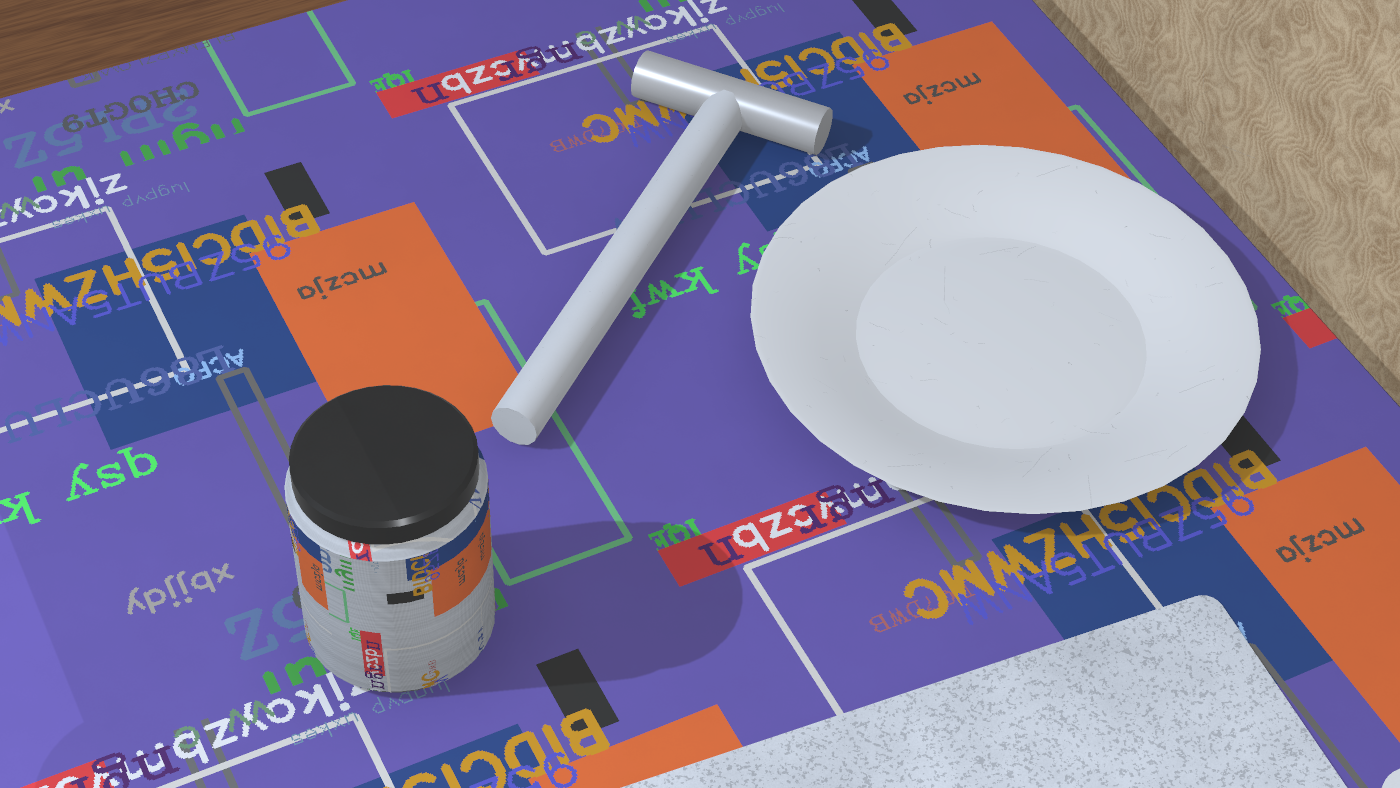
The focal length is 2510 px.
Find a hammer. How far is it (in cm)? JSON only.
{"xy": [652, 219], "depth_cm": 130.6}
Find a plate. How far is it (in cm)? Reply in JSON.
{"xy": [1005, 329], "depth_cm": 128.8}
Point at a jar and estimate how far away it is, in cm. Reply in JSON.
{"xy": [391, 538], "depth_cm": 104.9}
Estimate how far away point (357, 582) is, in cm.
106.7
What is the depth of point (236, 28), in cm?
288.7
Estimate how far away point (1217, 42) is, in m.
1.368
